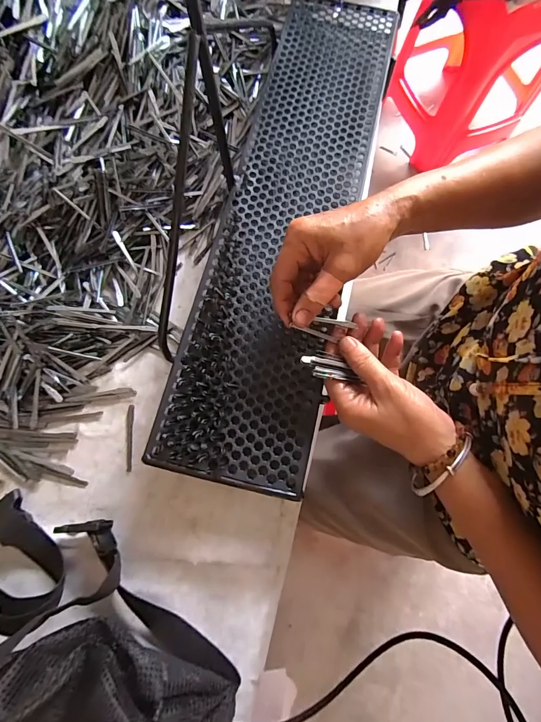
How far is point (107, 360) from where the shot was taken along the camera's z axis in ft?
1.359

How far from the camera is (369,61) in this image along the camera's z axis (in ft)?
1.257

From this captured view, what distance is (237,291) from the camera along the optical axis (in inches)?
13.68

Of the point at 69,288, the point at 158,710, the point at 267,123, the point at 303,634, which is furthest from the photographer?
the point at 303,634

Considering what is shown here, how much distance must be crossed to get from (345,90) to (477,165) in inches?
8.19

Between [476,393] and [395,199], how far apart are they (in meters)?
0.179

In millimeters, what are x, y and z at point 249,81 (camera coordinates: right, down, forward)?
(-29, -406, 460)

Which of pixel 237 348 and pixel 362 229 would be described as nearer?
pixel 362 229

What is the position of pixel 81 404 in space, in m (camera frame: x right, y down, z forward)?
(-0.200, 0.039, 0.406)

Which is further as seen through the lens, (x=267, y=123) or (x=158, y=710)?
(x=267, y=123)

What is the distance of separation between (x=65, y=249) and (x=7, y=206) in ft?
0.225

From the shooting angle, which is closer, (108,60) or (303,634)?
(108,60)

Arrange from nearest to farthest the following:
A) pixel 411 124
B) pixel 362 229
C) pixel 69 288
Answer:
pixel 362 229 < pixel 69 288 < pixel 411 124

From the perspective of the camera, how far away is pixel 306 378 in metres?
0.332

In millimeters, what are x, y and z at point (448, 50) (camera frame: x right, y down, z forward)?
(633, -1105, 1061)

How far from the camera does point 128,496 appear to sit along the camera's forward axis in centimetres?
39.3

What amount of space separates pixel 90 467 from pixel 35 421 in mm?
77

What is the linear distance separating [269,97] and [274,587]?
1.733ft

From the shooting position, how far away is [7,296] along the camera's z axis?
1.312 feet

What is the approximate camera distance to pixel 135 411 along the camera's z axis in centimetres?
40.4

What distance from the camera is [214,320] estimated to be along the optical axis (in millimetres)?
343

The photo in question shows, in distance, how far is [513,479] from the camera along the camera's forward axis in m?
0.259

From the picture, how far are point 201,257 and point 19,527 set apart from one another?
0.329 metres
